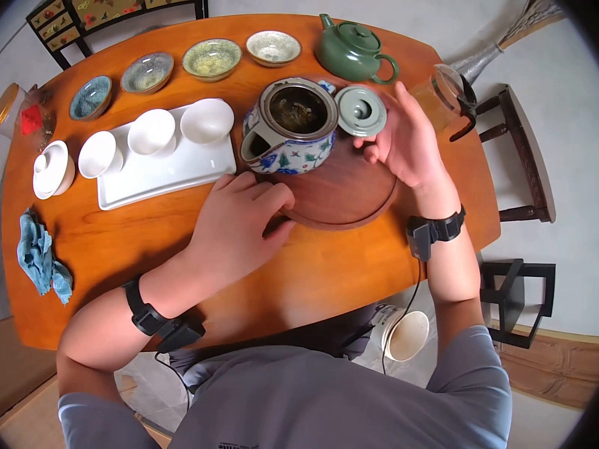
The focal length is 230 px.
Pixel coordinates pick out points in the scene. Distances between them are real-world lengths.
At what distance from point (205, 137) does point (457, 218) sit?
35.2cm

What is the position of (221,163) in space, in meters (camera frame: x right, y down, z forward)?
(-0.102, -0.080, 0.281)

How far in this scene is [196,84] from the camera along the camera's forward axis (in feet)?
0.954

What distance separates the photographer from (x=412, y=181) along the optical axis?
27.7cm

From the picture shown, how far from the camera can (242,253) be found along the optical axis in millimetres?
221

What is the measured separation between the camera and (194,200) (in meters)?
0.279

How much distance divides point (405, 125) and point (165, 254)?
34.8 centimetres

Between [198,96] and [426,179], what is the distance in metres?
0.348

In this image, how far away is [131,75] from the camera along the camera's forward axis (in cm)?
23.0

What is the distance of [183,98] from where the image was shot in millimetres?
283

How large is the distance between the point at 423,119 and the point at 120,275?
1.423ft

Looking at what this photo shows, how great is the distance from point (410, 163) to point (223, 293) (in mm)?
290

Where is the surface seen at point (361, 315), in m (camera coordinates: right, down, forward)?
(0.159, 0.227, 0.532)

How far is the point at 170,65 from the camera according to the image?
240mm

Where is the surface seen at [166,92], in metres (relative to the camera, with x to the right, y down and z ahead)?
(-0.208, -0.214, 0.277)

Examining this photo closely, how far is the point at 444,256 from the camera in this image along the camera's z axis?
29.7 centimetres

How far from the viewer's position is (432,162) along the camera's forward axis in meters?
0.240

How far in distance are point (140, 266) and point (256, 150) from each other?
0.215m
